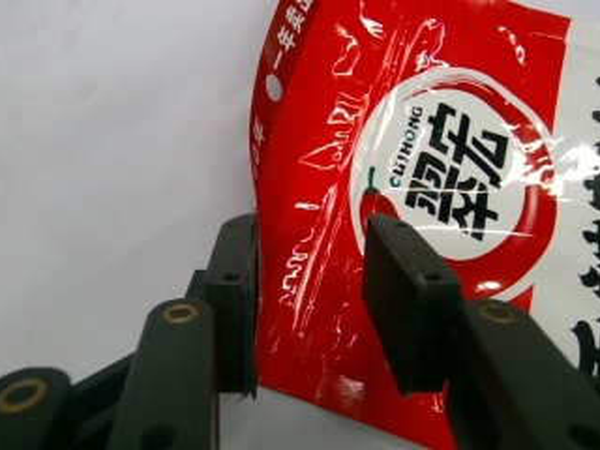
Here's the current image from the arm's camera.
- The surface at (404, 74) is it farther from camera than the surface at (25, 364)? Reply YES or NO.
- YES
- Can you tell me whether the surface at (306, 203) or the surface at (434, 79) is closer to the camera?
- The surface at (306, 203)
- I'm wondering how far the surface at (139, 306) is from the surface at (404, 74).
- 0.114 m
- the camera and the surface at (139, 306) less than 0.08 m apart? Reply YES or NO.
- NO
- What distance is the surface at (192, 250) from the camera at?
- 0.122 m
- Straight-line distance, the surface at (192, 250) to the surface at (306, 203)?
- 0.037 m
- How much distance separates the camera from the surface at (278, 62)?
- 0.125 m
